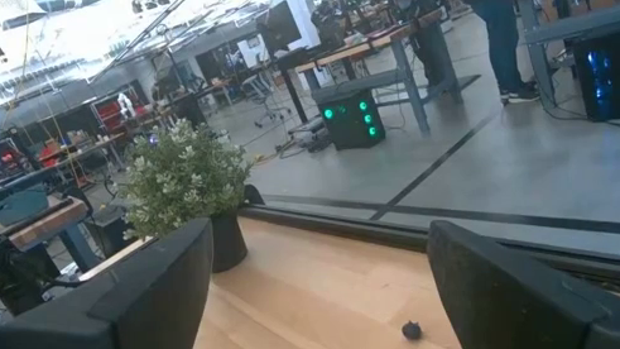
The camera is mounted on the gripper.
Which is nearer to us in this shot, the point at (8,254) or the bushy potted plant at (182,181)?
bushy potted plant at (182,181)
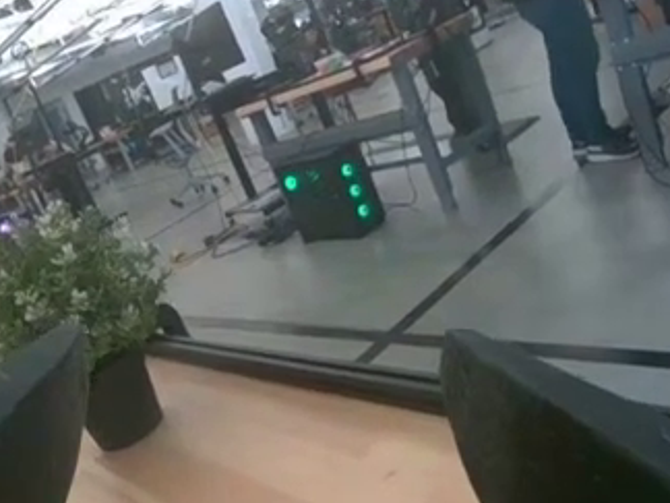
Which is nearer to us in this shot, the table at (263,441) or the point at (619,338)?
table at (263,441)
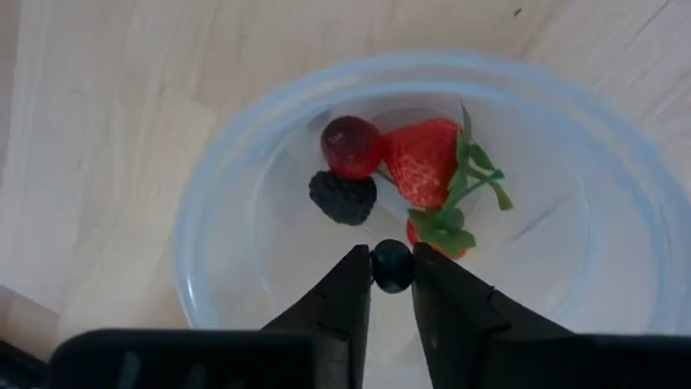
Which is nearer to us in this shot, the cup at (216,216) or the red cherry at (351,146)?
red cherry
